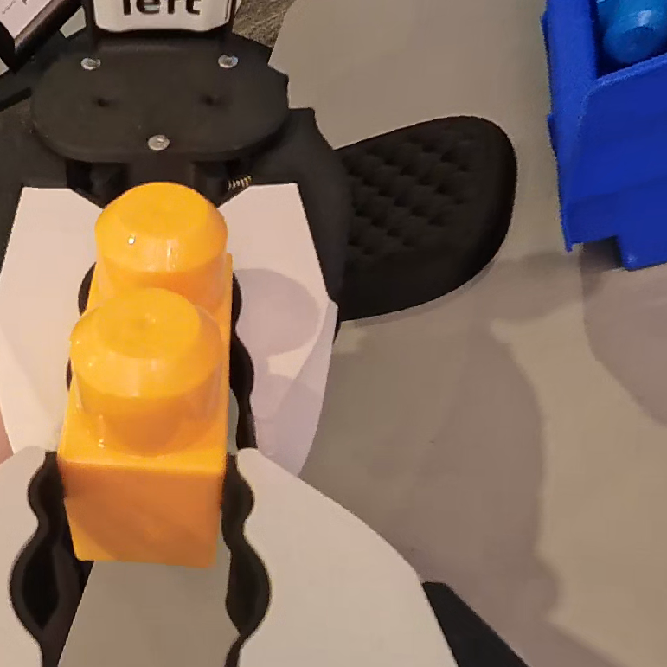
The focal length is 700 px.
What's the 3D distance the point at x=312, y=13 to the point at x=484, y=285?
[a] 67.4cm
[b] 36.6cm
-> [b]
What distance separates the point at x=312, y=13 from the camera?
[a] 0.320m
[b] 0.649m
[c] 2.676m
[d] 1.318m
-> [b]
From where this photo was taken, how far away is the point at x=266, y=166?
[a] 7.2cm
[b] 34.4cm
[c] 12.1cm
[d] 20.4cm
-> [d]
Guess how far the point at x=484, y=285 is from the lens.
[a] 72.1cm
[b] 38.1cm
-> [b]
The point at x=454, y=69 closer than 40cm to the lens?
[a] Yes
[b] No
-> [b]
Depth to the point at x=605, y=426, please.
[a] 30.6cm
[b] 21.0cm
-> [a]
